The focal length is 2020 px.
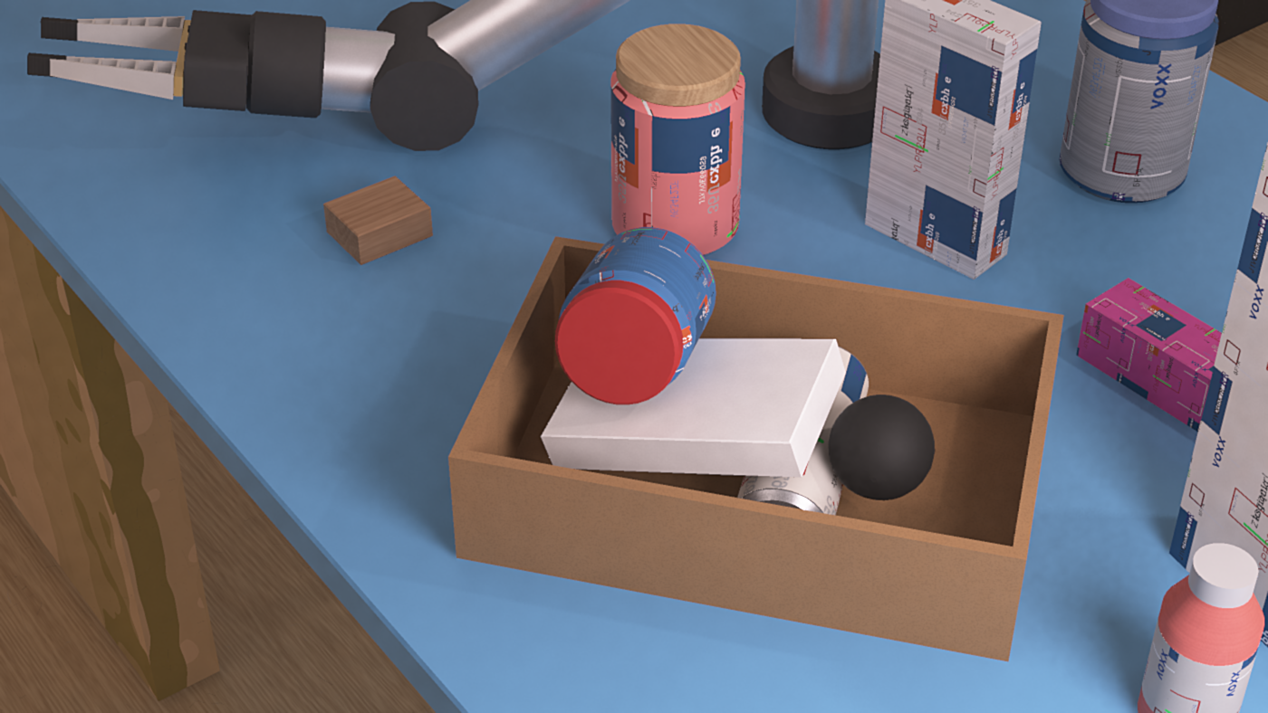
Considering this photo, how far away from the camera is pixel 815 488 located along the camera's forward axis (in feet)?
3.52

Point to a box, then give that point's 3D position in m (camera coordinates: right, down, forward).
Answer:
[710,413], at (0.041, 0.031, 1.075)

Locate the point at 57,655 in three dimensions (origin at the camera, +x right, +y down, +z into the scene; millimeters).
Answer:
(-636, 330, 2230)

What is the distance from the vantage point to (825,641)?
1.06 metres

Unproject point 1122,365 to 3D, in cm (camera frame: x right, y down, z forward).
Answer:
(29.1, 0.5, 120.6)

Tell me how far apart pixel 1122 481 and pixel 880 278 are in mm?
224

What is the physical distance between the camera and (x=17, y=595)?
229.9cm

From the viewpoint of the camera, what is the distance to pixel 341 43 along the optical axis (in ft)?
4.51

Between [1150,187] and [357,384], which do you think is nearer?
[357,384]

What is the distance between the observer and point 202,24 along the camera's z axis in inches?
54.51

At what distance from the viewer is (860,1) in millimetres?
1355

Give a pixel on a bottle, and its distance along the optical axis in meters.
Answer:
(1205, 636), 0.953 meters

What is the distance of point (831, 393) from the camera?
3.578 ft

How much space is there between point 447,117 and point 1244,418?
60.4cm

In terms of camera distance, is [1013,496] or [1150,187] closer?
[1013,496]

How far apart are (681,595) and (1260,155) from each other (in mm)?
587

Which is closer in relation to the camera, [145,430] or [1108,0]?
[1108,0]

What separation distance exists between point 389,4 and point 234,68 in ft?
0.82

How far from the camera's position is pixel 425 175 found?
4.540ft
